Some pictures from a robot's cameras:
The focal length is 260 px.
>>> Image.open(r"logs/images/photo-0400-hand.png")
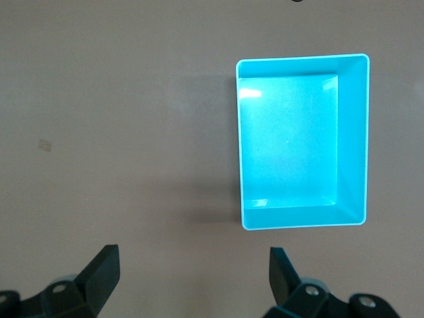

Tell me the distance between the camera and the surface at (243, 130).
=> roughly 0.575m
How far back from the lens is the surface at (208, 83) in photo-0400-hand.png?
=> roughly 0.562m
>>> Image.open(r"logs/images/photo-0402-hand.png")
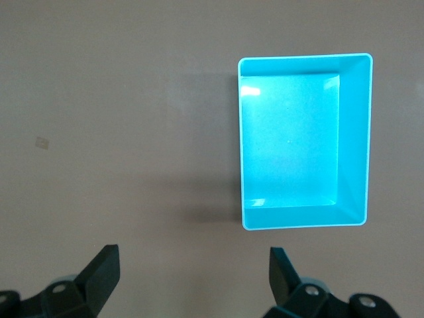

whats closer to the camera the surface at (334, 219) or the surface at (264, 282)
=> the surface at (334, 219)
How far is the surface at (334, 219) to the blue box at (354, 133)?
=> roughly 0.181m
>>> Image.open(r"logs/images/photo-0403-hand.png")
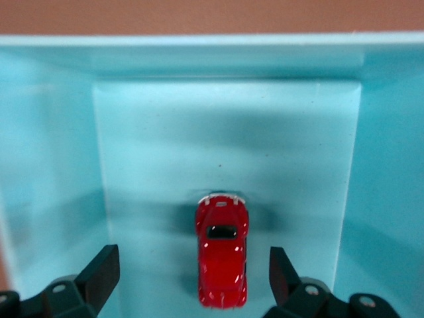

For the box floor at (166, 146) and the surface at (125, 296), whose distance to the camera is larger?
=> the surface at (125, 296)
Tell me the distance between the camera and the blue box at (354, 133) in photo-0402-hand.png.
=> roughly 0.513m
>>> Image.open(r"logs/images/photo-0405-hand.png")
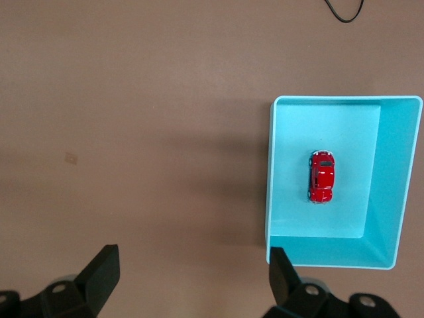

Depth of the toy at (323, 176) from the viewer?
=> roughly 0.512m
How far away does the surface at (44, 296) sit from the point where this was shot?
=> roughly 0.102m
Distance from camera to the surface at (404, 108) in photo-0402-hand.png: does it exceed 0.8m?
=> no
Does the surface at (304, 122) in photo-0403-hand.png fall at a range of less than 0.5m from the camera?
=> yes
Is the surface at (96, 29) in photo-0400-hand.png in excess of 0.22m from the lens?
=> yes
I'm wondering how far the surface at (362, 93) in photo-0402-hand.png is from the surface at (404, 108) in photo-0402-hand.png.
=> roughly 0.160m
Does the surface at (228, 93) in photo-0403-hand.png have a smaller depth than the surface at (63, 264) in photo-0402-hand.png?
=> yes
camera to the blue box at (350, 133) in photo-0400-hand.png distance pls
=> roughly 0.523m
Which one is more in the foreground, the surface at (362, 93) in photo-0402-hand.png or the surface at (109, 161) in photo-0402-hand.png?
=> the surface at (362, 93) in photo-0402-hand.png
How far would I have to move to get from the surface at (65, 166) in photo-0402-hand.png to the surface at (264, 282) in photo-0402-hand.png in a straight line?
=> roughly 0.538m
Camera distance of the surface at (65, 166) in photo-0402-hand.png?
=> roughly 0.578m
